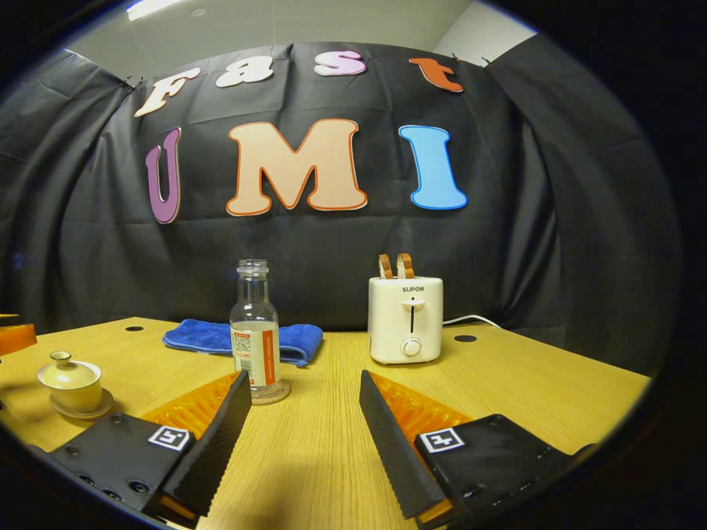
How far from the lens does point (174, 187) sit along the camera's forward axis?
1.629ft

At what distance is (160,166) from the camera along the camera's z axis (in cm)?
55.2

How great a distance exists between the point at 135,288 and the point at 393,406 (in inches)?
35.14

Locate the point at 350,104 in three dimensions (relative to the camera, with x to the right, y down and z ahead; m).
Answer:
(0.016, -0.546, 0.596)

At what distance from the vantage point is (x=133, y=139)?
0.568m

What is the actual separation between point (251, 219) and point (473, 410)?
25.44 inches

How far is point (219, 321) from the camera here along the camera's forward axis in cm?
61.9

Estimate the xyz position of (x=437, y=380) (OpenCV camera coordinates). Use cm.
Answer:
(13.5, 19.4, 32.3)

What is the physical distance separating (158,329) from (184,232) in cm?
33.4

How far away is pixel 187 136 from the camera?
571mm

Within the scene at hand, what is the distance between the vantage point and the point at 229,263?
23.63 inches

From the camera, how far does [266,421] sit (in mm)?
212

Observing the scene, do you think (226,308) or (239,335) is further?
(226,308)

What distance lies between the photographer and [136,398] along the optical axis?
0.588 ft

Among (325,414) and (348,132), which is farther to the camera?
(348,132)

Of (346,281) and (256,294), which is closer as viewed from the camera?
(256,294)

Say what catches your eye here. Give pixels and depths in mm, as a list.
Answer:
- coaster [274,394]: 271 mm

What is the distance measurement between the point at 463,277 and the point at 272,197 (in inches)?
21.83
